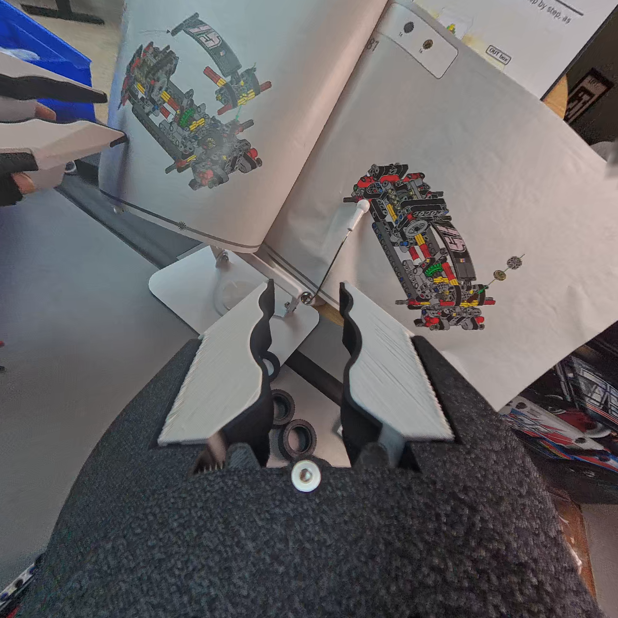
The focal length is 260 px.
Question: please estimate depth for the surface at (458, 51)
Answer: Depth: 16.1 cm.

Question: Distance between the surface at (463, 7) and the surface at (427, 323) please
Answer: I'd say 20.8 cm.

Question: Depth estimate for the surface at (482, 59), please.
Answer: I'd say 16.0 cm.

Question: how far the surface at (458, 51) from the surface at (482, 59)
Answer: ~1.5 cm

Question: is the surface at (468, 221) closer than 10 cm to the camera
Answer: Nope.

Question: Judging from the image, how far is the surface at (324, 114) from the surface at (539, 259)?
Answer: Estimated: 18.5 cm.

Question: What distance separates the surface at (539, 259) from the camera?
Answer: About 18.3 cm from the camera.

